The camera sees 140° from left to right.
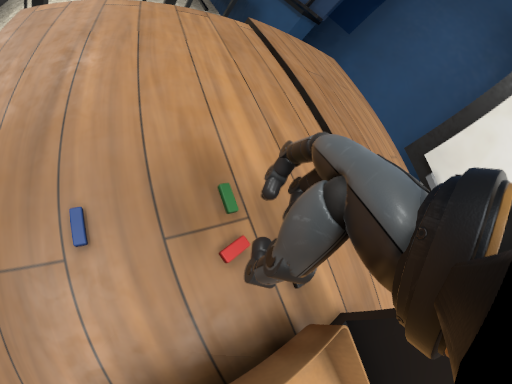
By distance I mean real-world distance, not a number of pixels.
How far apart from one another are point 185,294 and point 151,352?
0.217ft

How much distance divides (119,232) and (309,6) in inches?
89.07

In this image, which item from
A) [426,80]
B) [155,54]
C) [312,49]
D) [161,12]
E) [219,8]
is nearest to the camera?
[155,54]

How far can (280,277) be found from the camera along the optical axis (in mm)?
102

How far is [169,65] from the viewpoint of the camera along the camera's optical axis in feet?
0.92

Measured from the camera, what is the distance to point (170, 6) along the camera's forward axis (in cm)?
37.8

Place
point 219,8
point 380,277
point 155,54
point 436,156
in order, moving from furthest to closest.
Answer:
1. point 219,8
2. point 436,156
3. point 155,54
4. point 380,277

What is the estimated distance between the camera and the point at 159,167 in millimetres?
207

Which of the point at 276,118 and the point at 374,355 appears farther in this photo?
the point at 276,118

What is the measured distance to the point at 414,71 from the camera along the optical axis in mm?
1177

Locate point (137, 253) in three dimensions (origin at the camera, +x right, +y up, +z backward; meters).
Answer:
(-0.106, -0.055, -0.162)

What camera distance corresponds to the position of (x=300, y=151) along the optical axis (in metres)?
0.15

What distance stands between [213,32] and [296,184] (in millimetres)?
469

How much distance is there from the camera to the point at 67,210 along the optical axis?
0.450 feet

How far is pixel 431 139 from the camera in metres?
1.04

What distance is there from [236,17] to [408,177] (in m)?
3.04

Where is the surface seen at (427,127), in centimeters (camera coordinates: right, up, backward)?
(136.8, 51.4, -122.1)

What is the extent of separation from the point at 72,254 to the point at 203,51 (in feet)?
1.32

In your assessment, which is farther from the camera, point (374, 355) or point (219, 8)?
point (219, 8)

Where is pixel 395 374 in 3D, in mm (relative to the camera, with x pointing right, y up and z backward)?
(188, -246, -159)

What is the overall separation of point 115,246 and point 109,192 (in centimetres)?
5.3

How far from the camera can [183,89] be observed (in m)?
0.27

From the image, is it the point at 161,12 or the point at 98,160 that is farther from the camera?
the point at 161,12
